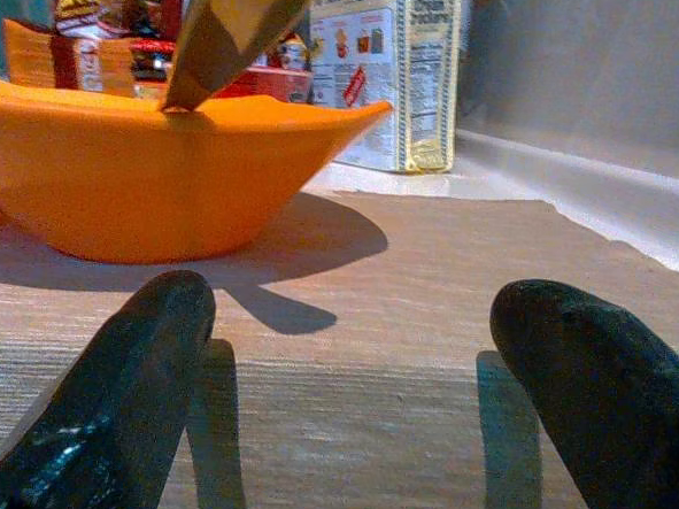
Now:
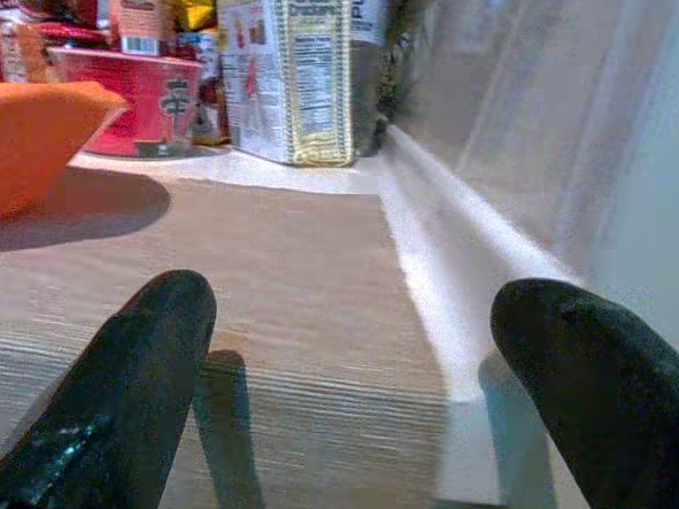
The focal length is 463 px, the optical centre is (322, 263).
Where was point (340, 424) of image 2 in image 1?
out of view
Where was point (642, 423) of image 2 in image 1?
on the gripper
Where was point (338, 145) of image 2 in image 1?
[441, 151]
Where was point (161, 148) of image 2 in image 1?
hidden
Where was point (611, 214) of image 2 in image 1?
out of view
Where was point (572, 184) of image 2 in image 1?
out of view
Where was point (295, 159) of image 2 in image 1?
[407, 166]
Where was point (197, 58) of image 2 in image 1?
[283, 68]
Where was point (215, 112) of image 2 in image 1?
hidden
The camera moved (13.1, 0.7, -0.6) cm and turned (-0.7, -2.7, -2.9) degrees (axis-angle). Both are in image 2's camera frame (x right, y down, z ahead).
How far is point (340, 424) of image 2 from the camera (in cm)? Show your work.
Same point in image 1: out of view, so can't triangulate
Estimated depth ≈ 11.9 cm
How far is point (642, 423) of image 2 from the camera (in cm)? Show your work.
Same point in image 1: it moves with the camera, so can't triangulate
Estimated depth ≈ 6.3 cm
